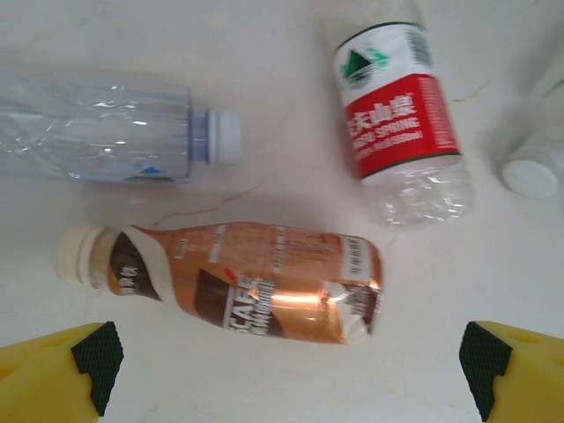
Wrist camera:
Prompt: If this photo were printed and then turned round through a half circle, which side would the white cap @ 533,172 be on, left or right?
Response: left

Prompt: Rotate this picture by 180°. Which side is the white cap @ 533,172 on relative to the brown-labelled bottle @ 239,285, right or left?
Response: left

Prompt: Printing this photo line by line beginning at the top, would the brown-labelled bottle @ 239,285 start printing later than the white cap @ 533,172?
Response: yes

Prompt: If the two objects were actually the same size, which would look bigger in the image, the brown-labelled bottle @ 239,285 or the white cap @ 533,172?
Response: the brown-labelled bottle

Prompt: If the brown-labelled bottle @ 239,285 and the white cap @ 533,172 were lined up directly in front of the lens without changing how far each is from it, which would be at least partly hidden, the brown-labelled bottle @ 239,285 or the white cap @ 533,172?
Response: the white cap

